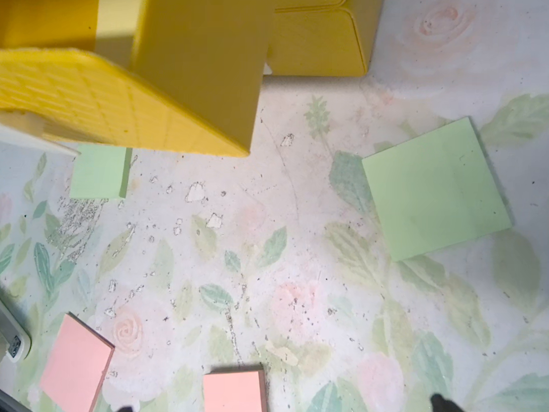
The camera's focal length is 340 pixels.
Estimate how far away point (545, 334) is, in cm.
20.6
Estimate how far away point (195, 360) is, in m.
0.30
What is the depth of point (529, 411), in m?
0.20
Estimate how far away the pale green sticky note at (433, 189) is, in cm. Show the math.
Physical span ≈ 7.6 cm
Opposite edges: (415, 137), (453, 244)
Span in the image = √((453 − 415)² + (244 − 137)²) = 114 px
Depth = focal length × physical span ÷ span in the image = 340 × 7.6 ÷ 114 = 22.7 cm
